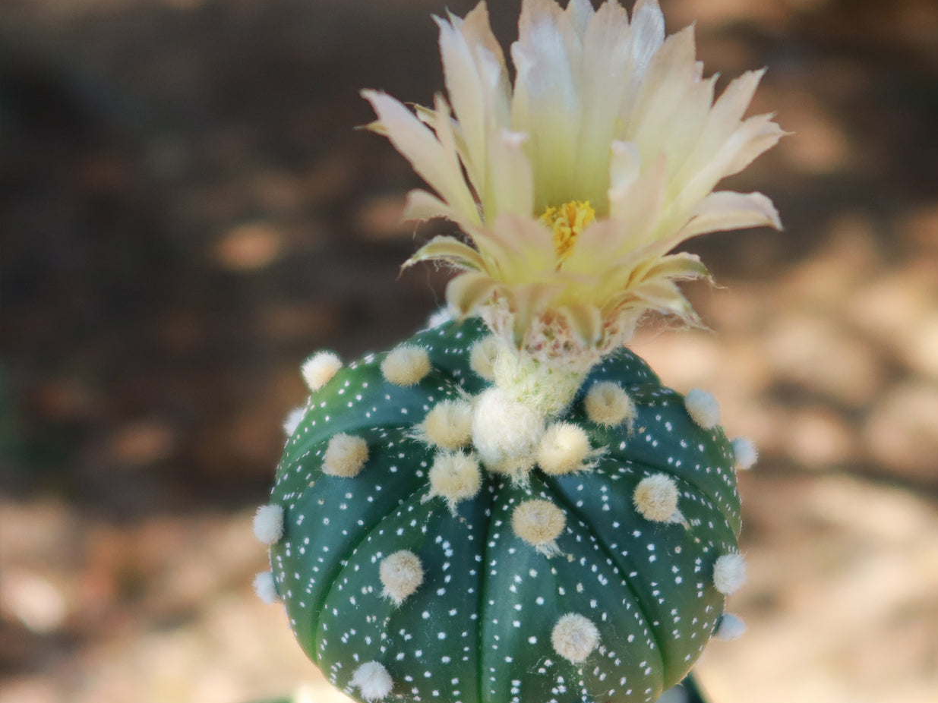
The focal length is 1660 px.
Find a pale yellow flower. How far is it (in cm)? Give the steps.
Location: (576, 168)
Edge pixels: (412, 260), (760, 72)
Size in the image = sqrt((760 - 412)^2 + (260 - 72)^2) = 396 px
Real size ≈ 4.0 cm
Distance = focal length * real size / size in the image = 1660 * 4.0 / 396 = 16.8 cm
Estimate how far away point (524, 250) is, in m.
0.164
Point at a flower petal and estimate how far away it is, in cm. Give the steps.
Location: (422, 150)
Edge pixels: (368, 89), (475, 215)
Size in the image = sqrt((475 - 368)^2 + (215 - 89)^2) = 165 px
Real size ≈ 1.7 cm
Distance = focal length * real size / size in the image = 1660 * 1.7 / 165 = 17.1 cm
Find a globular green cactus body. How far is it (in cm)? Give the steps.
Location: (494, 572)
Edge pixels: (276, 540), (733, 556)
Size in the image = sqrt((733 - 276)^2 + (556 - 540)^2) = 457 px
Real size ≈ 5.0 cm
Distance = focal length * real size / size in the image = 1660 * 5.0 / 457 = 18.2 cm
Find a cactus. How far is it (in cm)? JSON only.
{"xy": [522, 471], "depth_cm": 18.1}
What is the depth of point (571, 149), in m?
0.176
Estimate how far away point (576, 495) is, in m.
0.181
